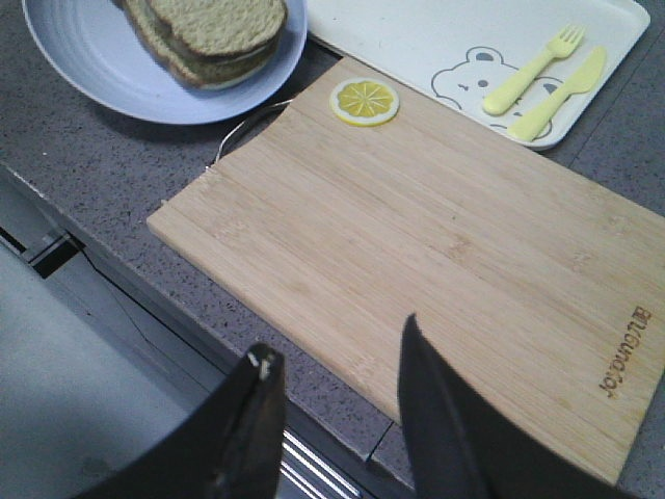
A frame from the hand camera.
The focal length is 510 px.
Pretend the robot grabs the sandwich and brings it to the wooden cutting board at (343, 229). Does the gripper carry it left or right in the frame?
Answer: Right
The sandwich is the destination. Which way should the lemon be pushed: left or right?
Answer: Left
Assess: does a 0.2 m forward motion of the gripper take the fingertips past the sandwich? Write 1 for yes and 0 for no.
Answer: 0
Relative to where the sandwich is in the frame, is the wooden cutting board at (343, 229) up or down?
Answer: Down
